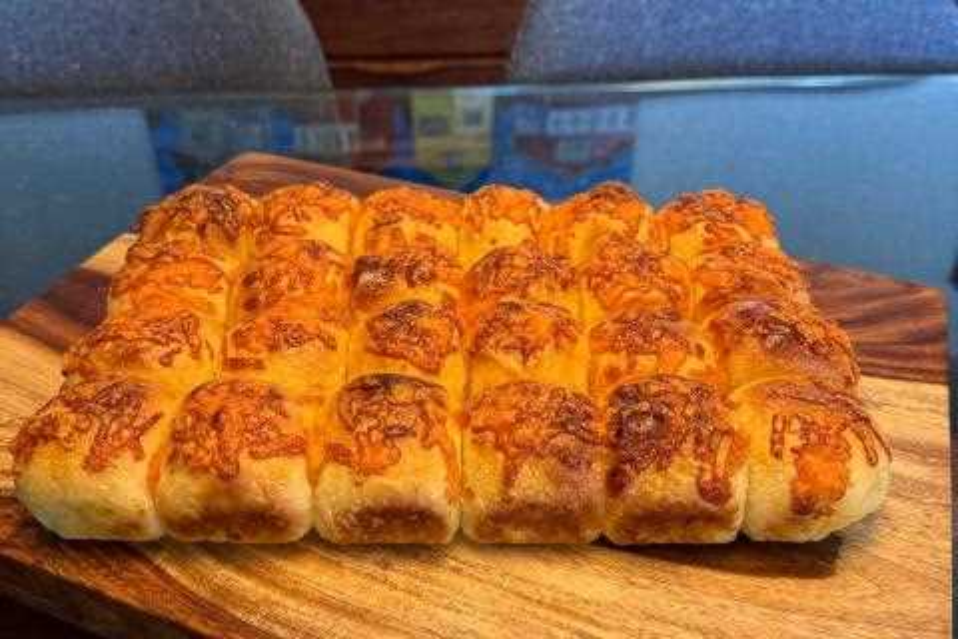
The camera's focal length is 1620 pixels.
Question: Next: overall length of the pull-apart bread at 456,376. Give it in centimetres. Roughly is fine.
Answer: roughly 31 cm

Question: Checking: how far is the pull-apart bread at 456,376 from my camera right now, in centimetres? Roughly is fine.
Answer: roughly 65 cm

